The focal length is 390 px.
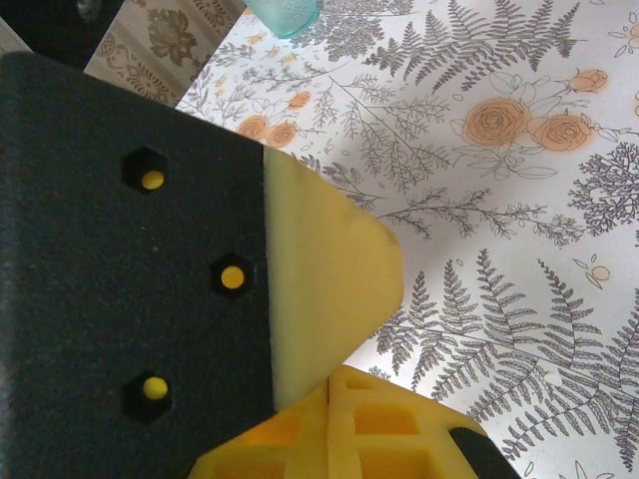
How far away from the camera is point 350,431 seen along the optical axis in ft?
0.21

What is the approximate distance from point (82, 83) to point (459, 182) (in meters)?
0.23

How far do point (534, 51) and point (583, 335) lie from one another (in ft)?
0.64

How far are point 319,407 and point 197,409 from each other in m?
0.03

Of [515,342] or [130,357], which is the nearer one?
[130,357]

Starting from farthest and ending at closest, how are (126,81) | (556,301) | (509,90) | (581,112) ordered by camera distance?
(126,81), (509,90), (581,112), (556,301)

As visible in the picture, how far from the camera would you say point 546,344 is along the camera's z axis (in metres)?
0.19

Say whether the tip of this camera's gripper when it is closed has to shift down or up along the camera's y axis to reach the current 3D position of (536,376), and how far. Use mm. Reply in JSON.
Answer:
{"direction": "down", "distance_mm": 31}

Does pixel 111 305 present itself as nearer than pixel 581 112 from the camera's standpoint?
Yes

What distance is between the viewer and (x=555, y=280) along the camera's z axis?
200mm

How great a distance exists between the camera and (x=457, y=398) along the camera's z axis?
19.7 centimetres

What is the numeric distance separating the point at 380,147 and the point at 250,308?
25.3 centimetres

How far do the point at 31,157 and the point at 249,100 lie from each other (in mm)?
376

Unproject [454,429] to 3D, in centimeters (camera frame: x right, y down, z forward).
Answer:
(2.2, 3.1, 6.4)

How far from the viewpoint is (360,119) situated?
0.31 meters

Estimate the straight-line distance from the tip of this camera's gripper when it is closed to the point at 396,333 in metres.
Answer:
0.14

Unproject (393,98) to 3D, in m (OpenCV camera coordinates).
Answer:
(0.056, -0.111, 0.305)

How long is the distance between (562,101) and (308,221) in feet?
0.81

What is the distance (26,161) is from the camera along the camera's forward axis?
1.72 inches

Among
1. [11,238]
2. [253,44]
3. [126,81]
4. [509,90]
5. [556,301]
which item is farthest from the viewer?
[126,81]

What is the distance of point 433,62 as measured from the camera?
0.30 meters

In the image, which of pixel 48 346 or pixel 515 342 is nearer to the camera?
pixel 48 346

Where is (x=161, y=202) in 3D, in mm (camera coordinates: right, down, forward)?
(-21, -5, 51)

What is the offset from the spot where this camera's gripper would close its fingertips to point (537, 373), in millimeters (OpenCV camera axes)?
(103, 29, 93)

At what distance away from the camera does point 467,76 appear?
282mm

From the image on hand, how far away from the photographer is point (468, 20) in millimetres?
304

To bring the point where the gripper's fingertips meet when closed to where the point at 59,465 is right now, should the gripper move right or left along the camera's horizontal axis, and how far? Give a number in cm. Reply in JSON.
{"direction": "left", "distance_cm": 3.0}
